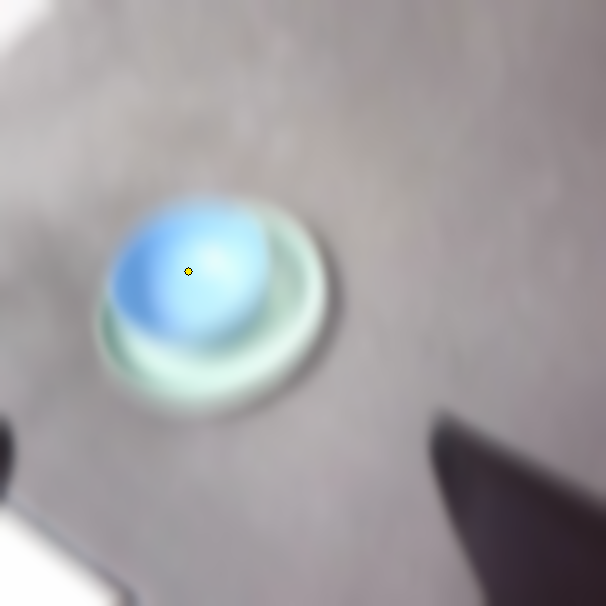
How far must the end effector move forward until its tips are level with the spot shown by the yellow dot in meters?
0.378
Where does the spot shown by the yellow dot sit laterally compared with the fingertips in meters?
left: 0.029
